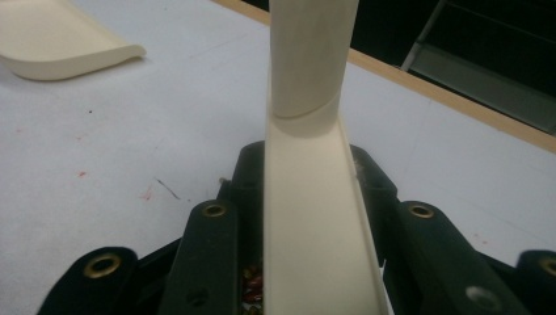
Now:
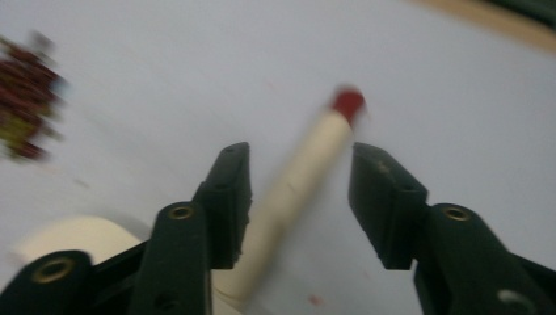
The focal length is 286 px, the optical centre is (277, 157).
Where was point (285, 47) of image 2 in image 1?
[464, 193]
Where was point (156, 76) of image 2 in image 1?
hidden
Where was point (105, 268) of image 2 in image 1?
on the gripper
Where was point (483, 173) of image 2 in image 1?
out of view
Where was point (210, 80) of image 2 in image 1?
hidden
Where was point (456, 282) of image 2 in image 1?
on the gripper
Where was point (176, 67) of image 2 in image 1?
hidden
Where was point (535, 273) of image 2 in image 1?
on the gripper
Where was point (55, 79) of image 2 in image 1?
hidden
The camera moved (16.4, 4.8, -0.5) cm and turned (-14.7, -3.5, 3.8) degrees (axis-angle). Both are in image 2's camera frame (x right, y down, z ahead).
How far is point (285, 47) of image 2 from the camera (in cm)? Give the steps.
Match in image 1: (464, 193)
Lens distortion: small
With the camera's turn undone = (464, 193) rotated by (14.7, 3.5, -3.8) degrees = (491, 105)
Disparity in x = 491 − 285 = 206 px
Pixels from centre = 491 − 277 = 214 px
Depth = (focal length × move right − pixels from centre × move ahead) ÷ disparity = (286 × 16.4 − 214 × (-0.5)) ÷ 206 = (4690.4 − (-107)) ÷ 206 = 4797.4 ÷ 206 = 23.3 cm
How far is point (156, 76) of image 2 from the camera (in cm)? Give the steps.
Match in image 1: hidden, so can't triangulate
Estimated depth ≈ 20.0 cm
